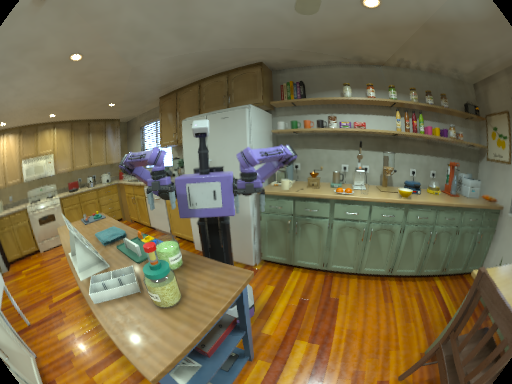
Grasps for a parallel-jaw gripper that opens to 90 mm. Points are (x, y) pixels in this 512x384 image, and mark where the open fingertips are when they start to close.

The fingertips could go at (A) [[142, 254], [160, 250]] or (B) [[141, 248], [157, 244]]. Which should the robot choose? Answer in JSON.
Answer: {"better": "A", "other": "misses"}

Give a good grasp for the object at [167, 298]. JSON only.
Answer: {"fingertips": [[143, 256], [160, 252]]}

